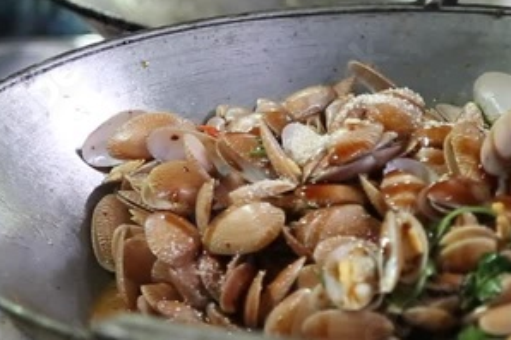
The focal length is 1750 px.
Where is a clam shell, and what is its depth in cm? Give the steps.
Pixel: (107, 227)
Edge pixels: (102, 267), (112, 194)
Size in the image = √((112 − 102)² + (267 − 194)²) = 74 px
Physical size ≈ 3.3 cm
Depth = focal length × physical size / size in the image = 1750 × 3.3 / 74 = 78.0 cm
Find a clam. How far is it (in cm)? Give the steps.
Pixel: (352, 167)
Edge pixels: (306, 179), (400, 151)
Size in the image = √((400 − 306)² + (179 − 151)²) = 98 px
Physical size ≈ 4.4 cm
Depth = focal length × physical size / size in the image = 1750 × 4.4 / 98 = 78.6 cm
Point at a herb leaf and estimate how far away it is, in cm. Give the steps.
Pixel: (487, 279)
Edge pixels: (462, 301), (510, 260)
Size in the image = √((510 − 462)² + (301 − 260)²) = 63 px
Physical size ≈ 2.6 cm
Depth = focal length × physical size / size in the image = 1750 × 2.6 / 63 = 72.2 cm
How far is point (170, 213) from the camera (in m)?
0.778
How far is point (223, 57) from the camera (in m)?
0.874
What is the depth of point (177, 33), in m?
0.862
